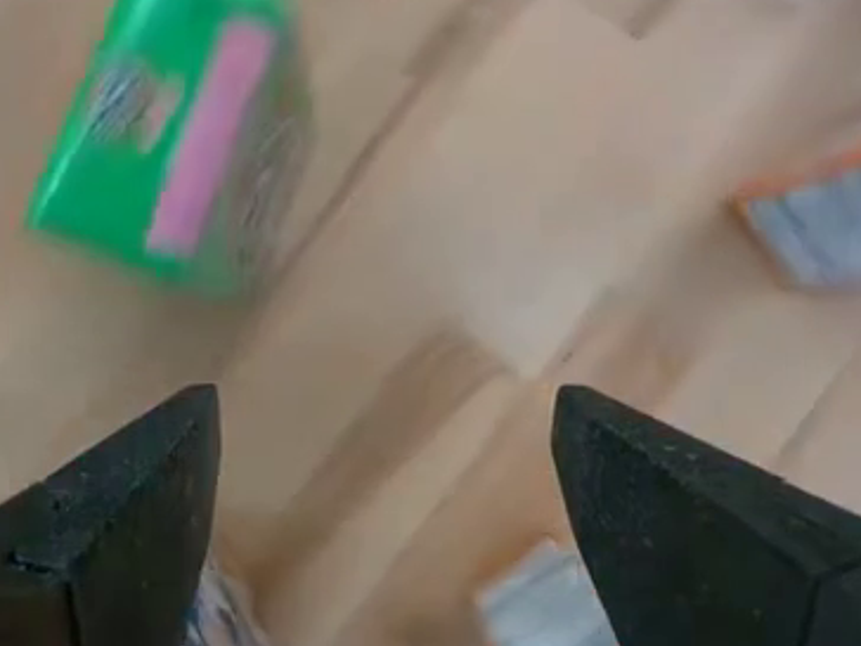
Sideways distance, fingertips to the green box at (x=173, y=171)? Reply in plain English.
My estimate is 1.7in left.

How far should the end effector advance along its axis to be level with the green box? Reply in plain English.
Roughly 2.9in ahead of the tips.

Looking through the gripper camera, what's the vertical distance between the gripper's aim line and the green box? Reply in plain English.
Roughly 0.8in up.

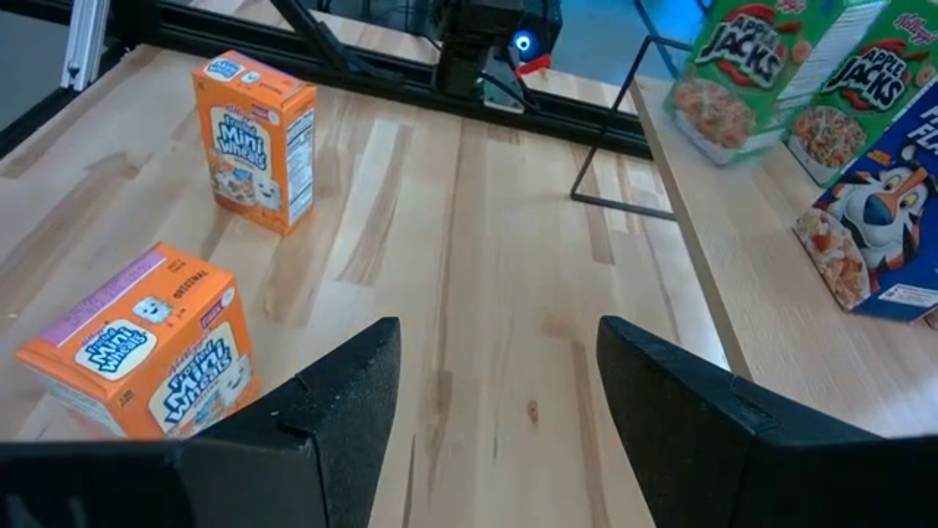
Sideways distance, fingertips to the green cereal box at (x=773, y=44)? Reply in plain English.
My estimate is 7.0in right.

How far should the end effector advance along its axis to be level with the orange box at (x=141, y=360)? Reply in plain English.
Roughly 2.6in ahead of the tips.

Looking through the gripper camera, what's the vertical distance between the gripper's aim line and the green cereal box at (x=773, y=44)? Reply in plain English.
Roughly 3.1in up.

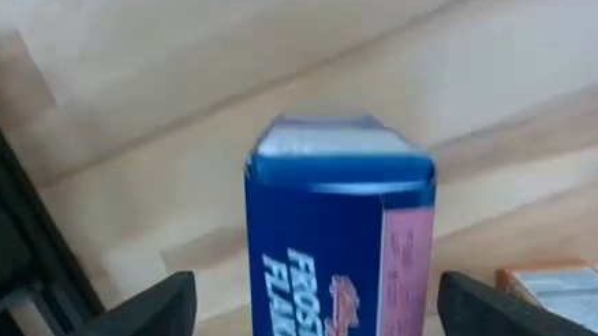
Sideways distance, fingertips to the blue cereal box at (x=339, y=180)? Reply in plain English.
My estimate is 0.1in right.

Looking through the gripper camera, what's the vertical distance between the gripper's aim line and the blue cereal box? Reply in plain English.
Roughly 1.2in up.

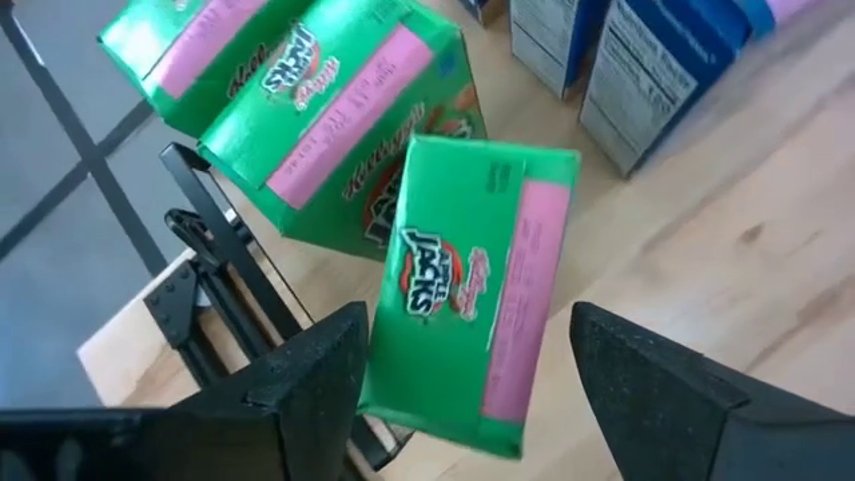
Sideways distance, fingertips to the blue box at (x=672, y=40)? Reply in plain English.
My estimate is 2.1in right.

Looking through the gripper camera, what's the vertical distance between the gripper's aim line and the green cereal box at (x=476, y=242)? Reply in plain English.
Roughly 0.8in up.

